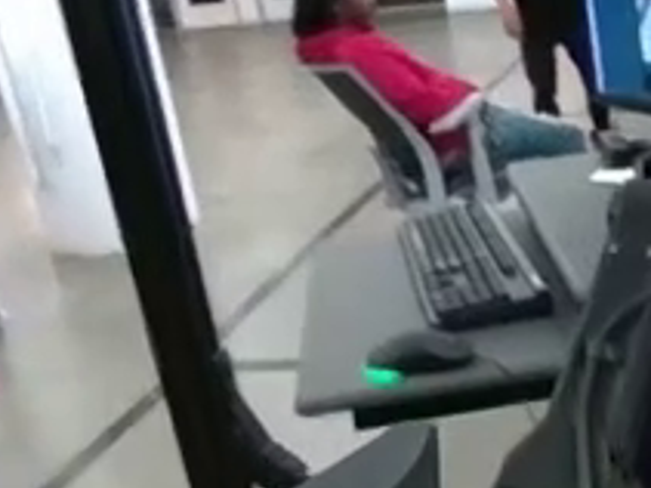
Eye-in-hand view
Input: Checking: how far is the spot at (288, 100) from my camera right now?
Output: 5.91m
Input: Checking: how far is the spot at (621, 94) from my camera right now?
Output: 1.43m
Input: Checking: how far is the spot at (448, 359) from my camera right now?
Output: 1.13m
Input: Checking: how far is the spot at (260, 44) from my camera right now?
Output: 5.78m
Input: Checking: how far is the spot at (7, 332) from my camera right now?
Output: 4.12m
